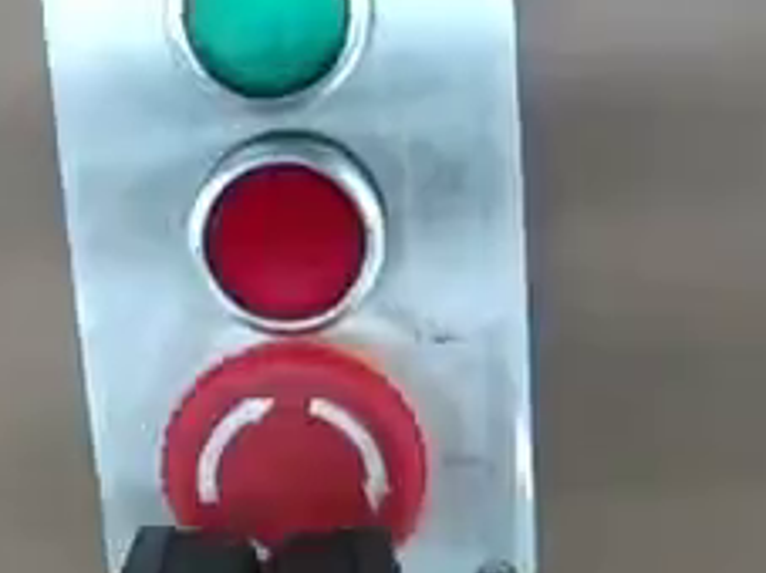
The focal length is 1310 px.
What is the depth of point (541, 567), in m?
0.286
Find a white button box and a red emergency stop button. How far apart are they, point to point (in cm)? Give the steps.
White button box: pixel (450, 38), depth ~ 19.3 cm
Red emergency stop button: pixel (298, 456), depth ~ 18.6 cm
Offset in the image plane ~ 6.4 cm
Depth offset = 19.3 - 18.6 = 0.7 cm
Straight-line distance = sqrt(offset in the image plane**2 + depth offset**2) = sqrt(6.4**2 + 0.7**2) = 6.4 cm
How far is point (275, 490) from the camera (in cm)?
18.6
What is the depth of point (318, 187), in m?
0.188
